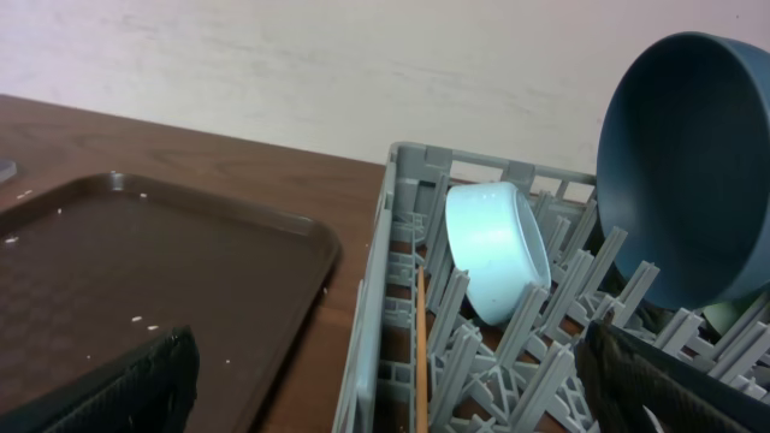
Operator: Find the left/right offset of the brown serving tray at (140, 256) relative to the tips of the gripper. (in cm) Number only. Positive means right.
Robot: -21.8
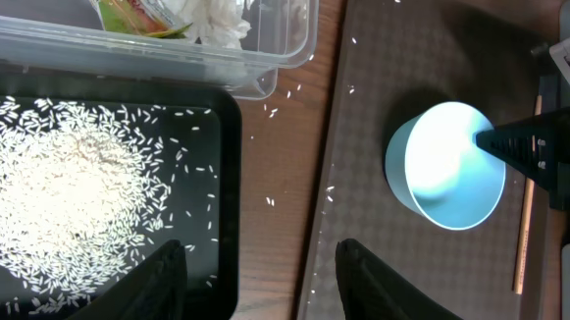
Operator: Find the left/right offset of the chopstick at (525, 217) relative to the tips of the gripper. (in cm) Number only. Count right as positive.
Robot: 31.8
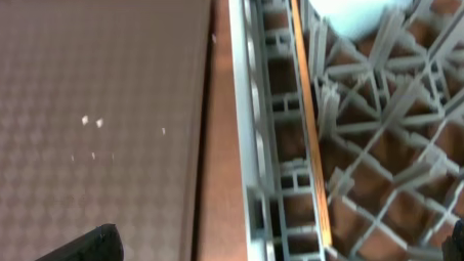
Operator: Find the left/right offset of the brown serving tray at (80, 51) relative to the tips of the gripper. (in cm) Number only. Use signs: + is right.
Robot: -20.7
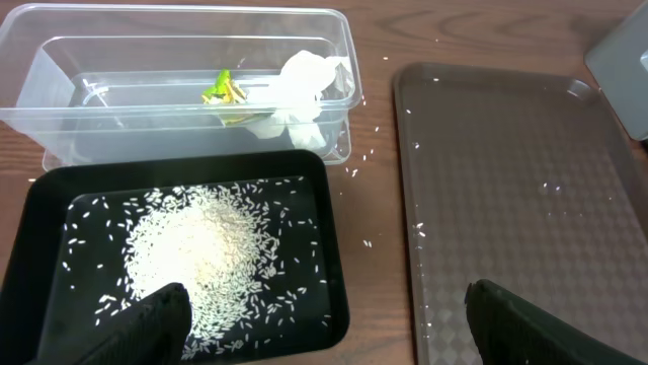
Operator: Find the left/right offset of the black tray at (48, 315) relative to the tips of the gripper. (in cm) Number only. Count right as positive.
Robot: -24.1
